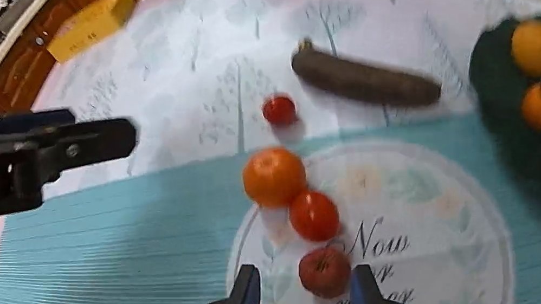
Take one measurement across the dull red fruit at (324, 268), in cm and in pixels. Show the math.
Real span ≈ 3.2 cm
Edge pixels: (324, 246), (324, 298)
Span in pixels = 298 − 246 = 52 px
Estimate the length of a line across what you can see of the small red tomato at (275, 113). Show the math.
Real span ≈ 2.7 cm
Edge pixels: (266, 120), (294, 102)
Span in pixels = √((294 − 266)² + (120 − 102)²) = 33 px
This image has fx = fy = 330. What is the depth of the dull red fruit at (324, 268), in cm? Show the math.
Depth = focal length × real span ÷ span in pixels = 330 × 3.2 ÷ 52 = 20.3 cm
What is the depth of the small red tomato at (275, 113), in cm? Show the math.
Depth = focal length × real span ÷ span in pixels = 330 × 2.7 ÷ 33 = 27.0 cm
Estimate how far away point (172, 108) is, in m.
0.327
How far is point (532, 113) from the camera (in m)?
0.205
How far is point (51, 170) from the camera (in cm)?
8.2
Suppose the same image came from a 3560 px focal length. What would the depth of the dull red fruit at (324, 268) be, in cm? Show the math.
Depth = focal length × real span ÷ span in pixels = 3560 × 3.2 ÷ 52 = 219.1 cm
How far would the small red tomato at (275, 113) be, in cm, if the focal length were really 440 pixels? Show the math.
Depth = focal length × real span ÷ span in pixels = 440 × 2.7 ÷ 33 = 36.0 cm
